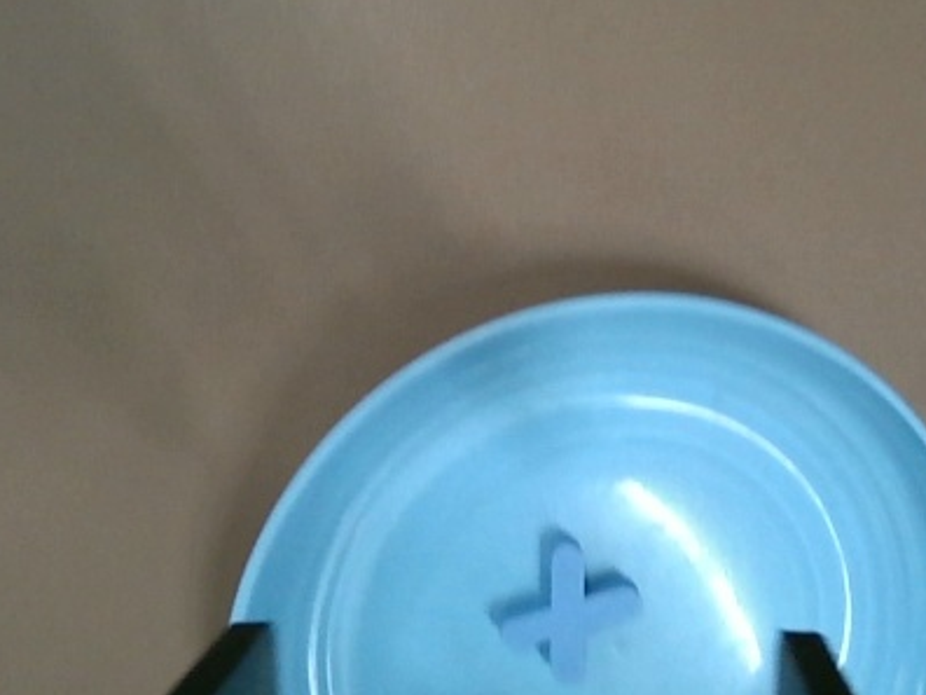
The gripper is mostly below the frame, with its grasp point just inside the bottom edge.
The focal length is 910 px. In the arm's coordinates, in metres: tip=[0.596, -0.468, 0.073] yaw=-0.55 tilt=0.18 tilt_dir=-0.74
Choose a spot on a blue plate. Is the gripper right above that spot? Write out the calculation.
Blue plate: pixel (882, 513)
Spot straight below the gripper: (495, 543)
Offset right in the picture: about 0.104 m
Offset up in the picture: about 0.002 m
Picture right, in the arm's axes = (cos(yaw), sin(yaw)) = (cos(-0.55), sin(-0.55)) = (0.853, -0.523)
Picture up, in the arm's axes = (-sin(yaw), cos(yaw)) = (0.523, 0.853)
Move = offset right * picture right + offset up * picture up = 0.104 * (0.853, -0.523) + 0.002 * (0.523, 0.853) = (0.090, -0.053) m
Target = tip + move = (0.596, -0.468) + (0.090, -0.053) = (0.686, -0.521) m
Length of the move = sqrt(0.090^2 + (-0.053)^2) = 0.104 m
Lined up (within 0.02 m)? 0.104 >= 0.02, so no
